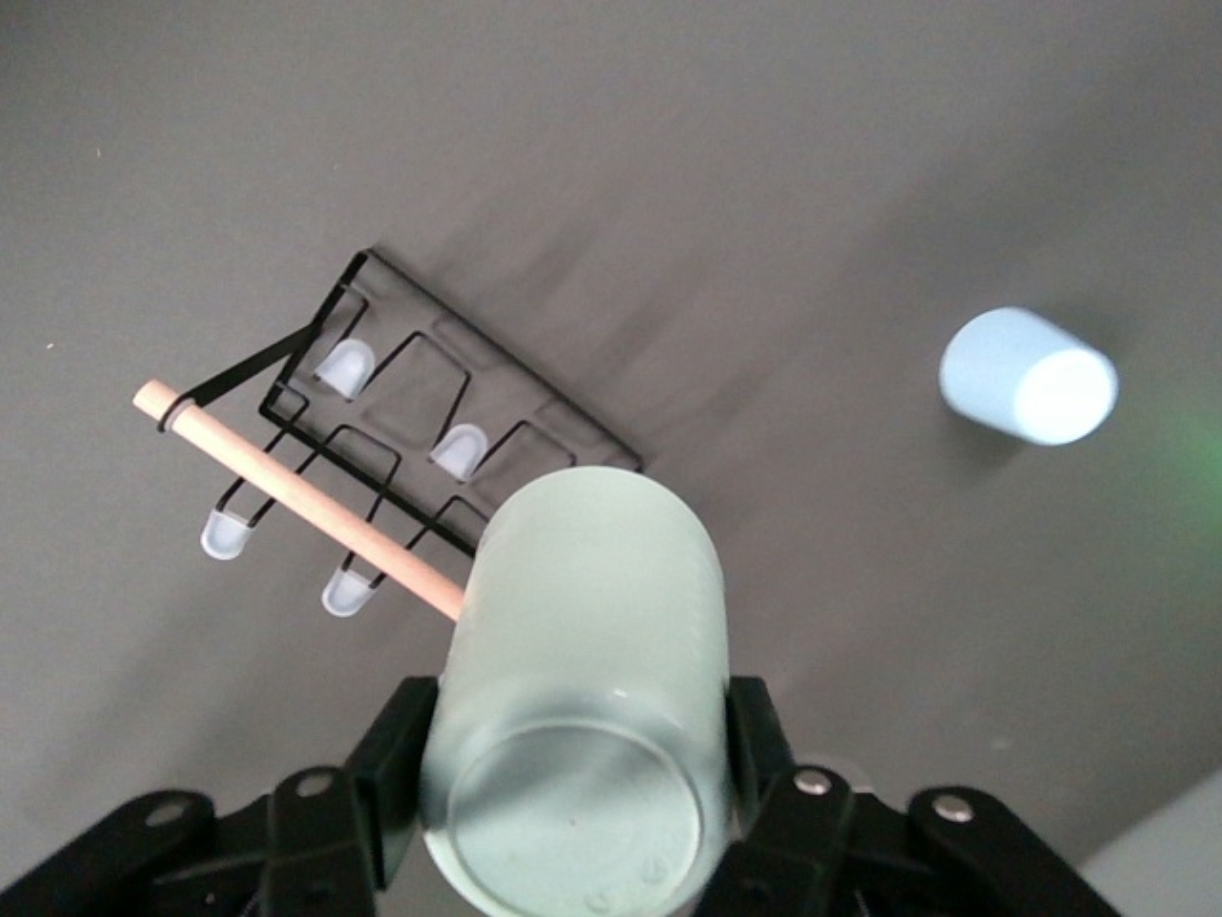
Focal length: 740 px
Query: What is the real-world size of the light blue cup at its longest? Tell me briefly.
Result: Roughly 4.1 inches at its longest.
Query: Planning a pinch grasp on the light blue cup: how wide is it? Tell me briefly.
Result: roughly 2.7 inches
